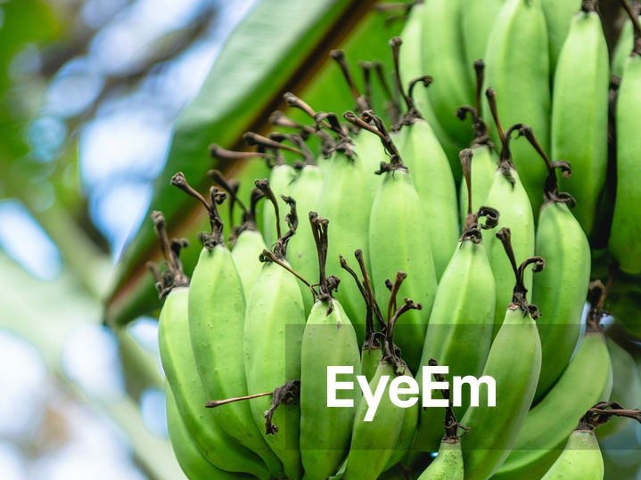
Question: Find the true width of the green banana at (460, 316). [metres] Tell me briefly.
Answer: Around 0.032 m, I'd say.

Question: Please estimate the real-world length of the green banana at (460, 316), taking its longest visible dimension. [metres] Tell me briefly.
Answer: That's around 0.159 m.

